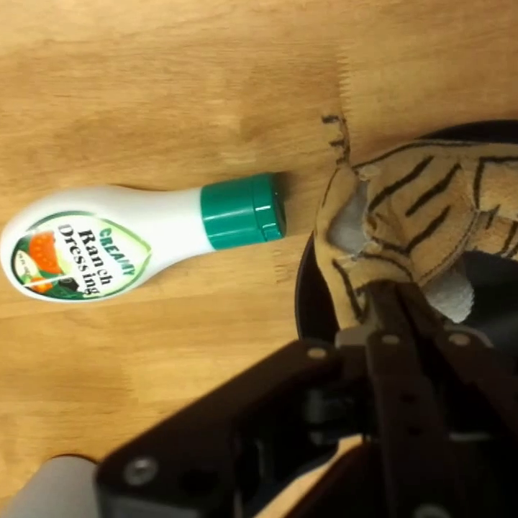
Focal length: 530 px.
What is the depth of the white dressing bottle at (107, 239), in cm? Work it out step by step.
Actual span ≈ 14.8 cm
Edges: (1, 261), (282, 204)
Span in the image = sqrt((282 - 1)^2 + (261 - 204)^2) = 287 px
Depth = focal length * actual span / span in the image = 530 * 14.8 / 287 = 27.3 cm
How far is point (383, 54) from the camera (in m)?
0.262
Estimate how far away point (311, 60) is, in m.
0.265
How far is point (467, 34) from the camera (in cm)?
25.6
